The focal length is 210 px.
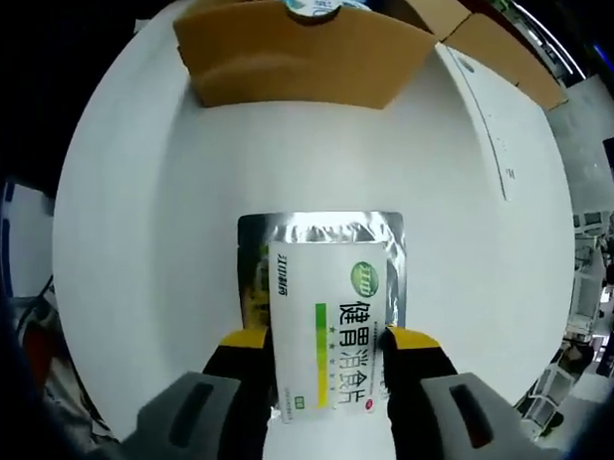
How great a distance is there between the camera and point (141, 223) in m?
0.13

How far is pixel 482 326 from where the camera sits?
0.15 metres

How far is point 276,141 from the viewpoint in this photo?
0.14 m

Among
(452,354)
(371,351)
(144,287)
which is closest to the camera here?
(371,351)

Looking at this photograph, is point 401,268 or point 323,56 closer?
point 323,56

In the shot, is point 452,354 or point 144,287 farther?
point 452,354

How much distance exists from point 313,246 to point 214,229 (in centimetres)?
7.6

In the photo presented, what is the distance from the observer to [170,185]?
5.21 inches

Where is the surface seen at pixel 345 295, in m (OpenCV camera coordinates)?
(0.018, 0.030, 0.093)

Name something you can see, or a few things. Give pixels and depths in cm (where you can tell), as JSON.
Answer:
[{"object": "white round cap", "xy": [320, 3]}, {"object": "flat silver sachet", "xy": [396, 251], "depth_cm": 14.3}, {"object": "brown cardboard shoe box", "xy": [296, 58], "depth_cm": 10.0}, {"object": "white table", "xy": [157, 241], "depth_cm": 12.8}]

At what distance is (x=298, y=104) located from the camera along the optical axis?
0.15 meters

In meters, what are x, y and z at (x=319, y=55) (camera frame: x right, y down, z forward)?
(0.006, -0.109, 0.097)

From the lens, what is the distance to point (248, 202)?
0.14 m

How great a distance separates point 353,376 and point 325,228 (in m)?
0.09

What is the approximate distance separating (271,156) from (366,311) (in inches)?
4.61

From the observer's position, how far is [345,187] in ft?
0.48

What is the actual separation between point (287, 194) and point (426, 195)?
0.11 metres

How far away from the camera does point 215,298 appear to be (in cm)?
12.9
